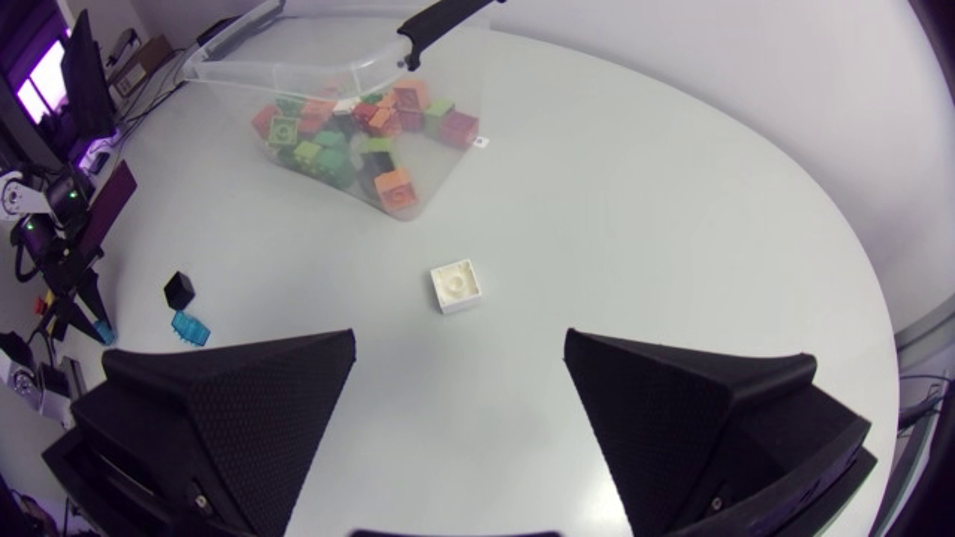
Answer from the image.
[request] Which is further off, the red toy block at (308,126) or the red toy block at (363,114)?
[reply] Probably the red toy block at (308,126).
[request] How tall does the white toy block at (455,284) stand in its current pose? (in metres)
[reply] It's 0.021 m tall.
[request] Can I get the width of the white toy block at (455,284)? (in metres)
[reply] 0.032 m, roughly.
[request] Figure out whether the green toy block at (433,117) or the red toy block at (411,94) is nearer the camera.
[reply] The red toy block, I think.
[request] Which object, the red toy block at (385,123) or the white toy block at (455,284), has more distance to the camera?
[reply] The white toy block is further away.
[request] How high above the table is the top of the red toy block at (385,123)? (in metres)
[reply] Its top is 0.134 m up.
